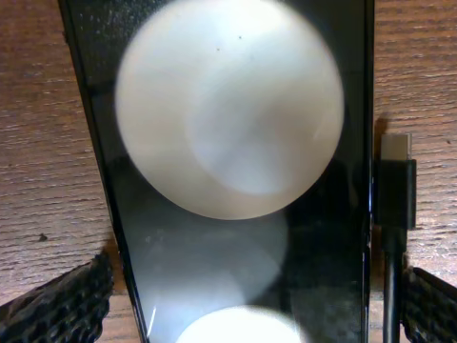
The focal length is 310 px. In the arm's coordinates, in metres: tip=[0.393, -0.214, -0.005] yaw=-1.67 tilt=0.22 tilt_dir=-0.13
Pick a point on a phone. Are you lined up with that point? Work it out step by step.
Phone: pixel (280, 263)
Where the gripper would land: (256, 281)
Gap right in the image: about 0.007 m
Gap up in the image: about 0.009 m
Image right, in the arm's axes = (cos(yaw), sin(yaw)) = (cos(-1.67), sin(-1.67)) = (-0.099, -0.995)
Image up, in the arm's axes = (-sin(yaw), cos(yaw)) = (0.995, -0.099)
Move = gap right * image right + gap up * image up = 0.007 * (-0.099, -0.995) + 0.009 * (0.995, -0.099) = (0.008, -0.008) m
Target = tip + move = (0.393, -0.214) + (0.008, -0.008) = (0.401, -0.222) m
Length of the move = sqrt(0.008^2 + (-0.008)^2) = 0.011 m
Lined up (within 0.02 m)? 0.011 < 0.02, so yes
